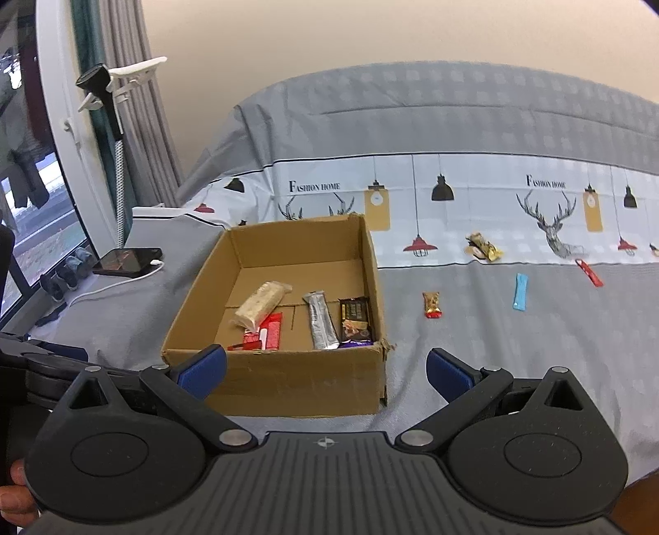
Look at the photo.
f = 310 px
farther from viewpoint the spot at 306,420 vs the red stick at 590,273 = The red stick at 590,273
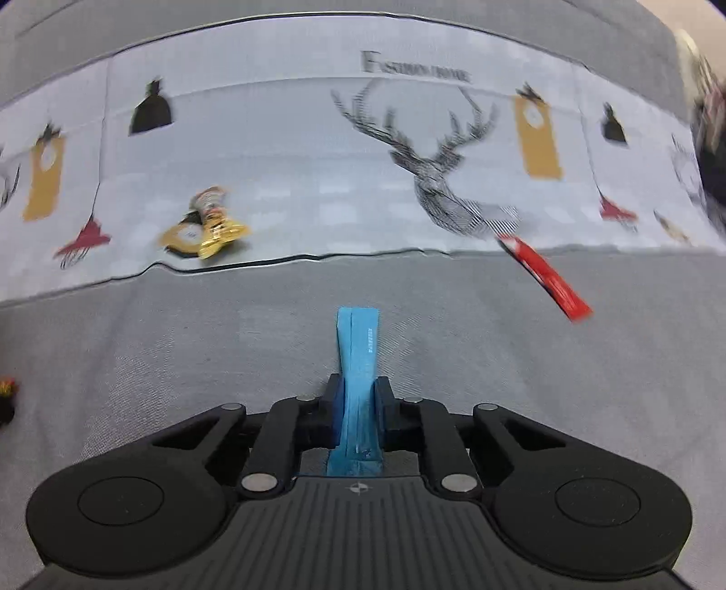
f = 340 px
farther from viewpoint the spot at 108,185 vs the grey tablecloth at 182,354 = The spot at 108,185
